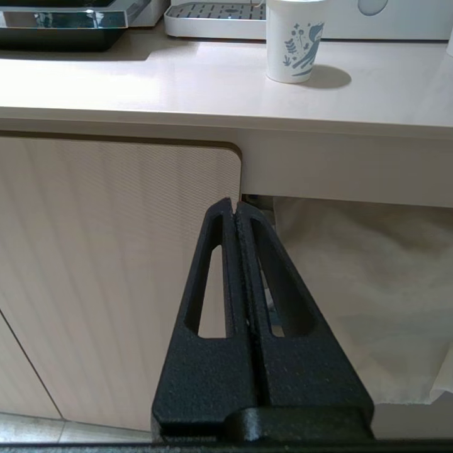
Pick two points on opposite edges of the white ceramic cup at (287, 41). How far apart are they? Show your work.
True size: about 5.9 cm
Endpoints: (266, 41), (320, 41)
Size in pixels = 320 - 266 = 54 px
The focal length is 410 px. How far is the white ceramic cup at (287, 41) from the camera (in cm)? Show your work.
Distance from the camera = focal length * true size / size in pixels = 410 * 5.9 / 54 = 44.8 cm
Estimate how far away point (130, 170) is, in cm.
48.1
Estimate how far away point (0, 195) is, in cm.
53.5
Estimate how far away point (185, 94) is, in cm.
46.3
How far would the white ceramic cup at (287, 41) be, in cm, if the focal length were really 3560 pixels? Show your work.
Distance from the camera = focal length * true size / size in pixels = 3560 * 5.9 / 54 = 389.0 cm
